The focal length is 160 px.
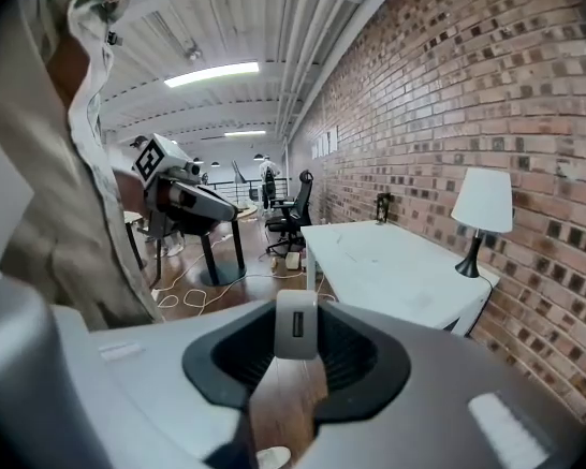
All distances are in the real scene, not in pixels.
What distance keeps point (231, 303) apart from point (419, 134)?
5.987ft

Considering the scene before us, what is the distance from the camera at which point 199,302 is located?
4.452 feet

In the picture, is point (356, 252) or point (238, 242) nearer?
point (356, 252)

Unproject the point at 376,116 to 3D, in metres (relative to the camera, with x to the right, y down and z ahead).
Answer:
(0.588, -0.831, 0.897)

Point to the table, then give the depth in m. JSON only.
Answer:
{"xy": [394, 268], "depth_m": 0.501}

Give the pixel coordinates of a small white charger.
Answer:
(296, 324)

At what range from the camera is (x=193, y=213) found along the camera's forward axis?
0.704 feet

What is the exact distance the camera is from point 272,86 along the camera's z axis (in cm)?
256.0

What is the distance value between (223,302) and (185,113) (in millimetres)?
4635

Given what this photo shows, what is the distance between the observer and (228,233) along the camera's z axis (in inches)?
120.50

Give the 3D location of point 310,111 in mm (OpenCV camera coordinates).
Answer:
(308, -2216, 2439)

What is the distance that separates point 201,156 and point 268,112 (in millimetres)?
2629

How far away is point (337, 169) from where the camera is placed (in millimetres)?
1705

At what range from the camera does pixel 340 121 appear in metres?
1.437

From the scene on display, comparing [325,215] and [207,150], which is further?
[207,150]

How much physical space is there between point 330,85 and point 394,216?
5.986 ft

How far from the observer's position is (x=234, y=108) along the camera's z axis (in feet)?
11.122

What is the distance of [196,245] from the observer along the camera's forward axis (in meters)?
2.541

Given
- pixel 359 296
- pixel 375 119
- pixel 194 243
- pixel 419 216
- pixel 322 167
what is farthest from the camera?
pixel 194 243
